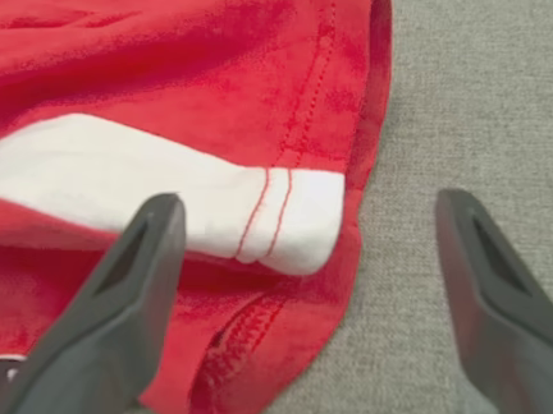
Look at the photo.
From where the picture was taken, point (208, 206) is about 0.136 meters away.
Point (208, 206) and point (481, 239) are 0.061 meters apart.
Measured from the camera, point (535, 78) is 0.203 meters away.
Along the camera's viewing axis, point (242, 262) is 0.137 meters out.
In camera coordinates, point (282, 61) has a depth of 0.177 meters.
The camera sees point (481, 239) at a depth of 0.096 meters.
